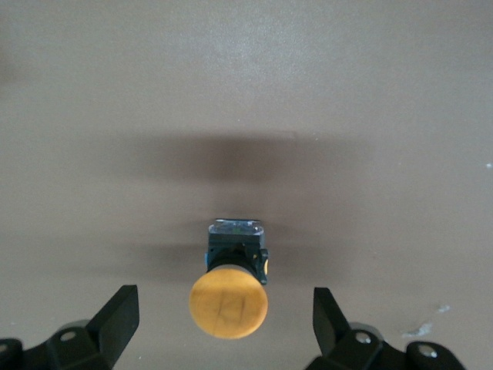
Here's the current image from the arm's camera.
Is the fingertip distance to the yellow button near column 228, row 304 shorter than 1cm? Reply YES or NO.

NO

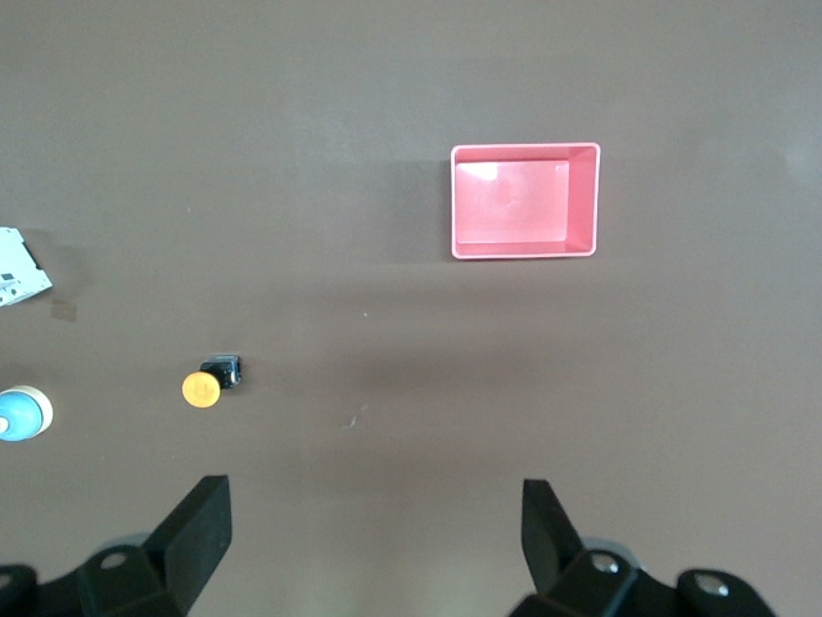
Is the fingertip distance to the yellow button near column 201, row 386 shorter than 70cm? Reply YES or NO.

YES

